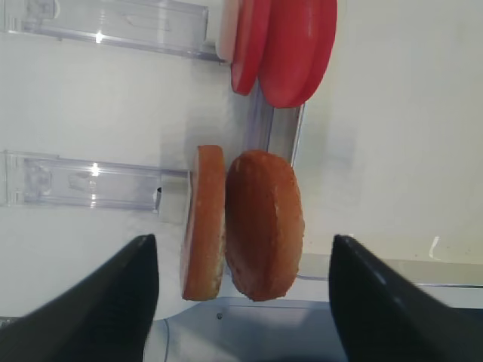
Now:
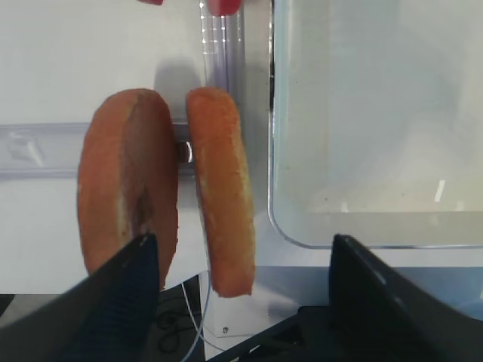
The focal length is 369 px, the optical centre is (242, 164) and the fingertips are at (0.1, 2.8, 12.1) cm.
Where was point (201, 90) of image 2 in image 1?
[261, 151]
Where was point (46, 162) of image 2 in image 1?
[99, 193]
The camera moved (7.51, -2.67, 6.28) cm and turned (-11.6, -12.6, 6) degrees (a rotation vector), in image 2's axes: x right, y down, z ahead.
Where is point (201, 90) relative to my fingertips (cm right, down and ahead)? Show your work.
In image 1: (261, 151)
Lens distortion: small
Corrected for the turn = (261, 151) rotated by (11.6, 12.6, -6) degrees = (341, 66)
Parallax in x = 341 - 201 = 140 px
Pixels from centre = 341 - 242 = 99 px
Depth = (focal length * move right - pixels from centre * move ahead) / parallax = (369 * 7.51 - 99 * 6.28) / 140 = (2771.19 - 621.72) / 140 = 2149.47 / 140 = 15.4 cm
Right of the camera = (x - centre x) * depth / focal length = (201 - 242) * 15.4 / 369 = -1.7 cm
Down from the camera = (y - centre y) * depth / focal length = (90 - 164) * 15.4 / 369 = -3.1 cm
From the fingertips = (right, down, depth) - fingertips = (-1.7, -3.1, 15.4) - (0.1, 2.8, 12.1) = (-1.8, -5.9, 3.3) cm
If I closed now, would that point be between the fingertips? no
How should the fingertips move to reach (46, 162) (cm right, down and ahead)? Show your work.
In image 1: (99, 193)
Lens distortion: small
Corrected for the turn = (99, 193) rotated by (11.6, 12.6, -6) degrees = (186, 128)
Parallax in x = 186 - 46 = 140 px
Pixels from centre = 186 - 242 = -56 px
Depth = (focal length * move right - pixels from centre * move ahead) / parallax = (369 * 7.51 - (-56) * 6.28) / 140 = (2771.19 - (-351.68)) / 140 = 3122.87 / 140 = 22.3 cm
Right of the camera = (x - centre x) * depth / focal length = (46 - 242) * 22.3 / 369 = -11.8 cm
Down from the camera = (y - centre y) * depth / focal length = (162 - 164) * 22.3 / 369 = -0.1 cm
From the fingertips = (right, down, depth) - fingertips = (-11.8, -0.1, 22.3) - (0.1, 2.8, 12.1) = (-11.9, -2.9, 10.2) cm
If I closed now, would that point be between the fingertips? no
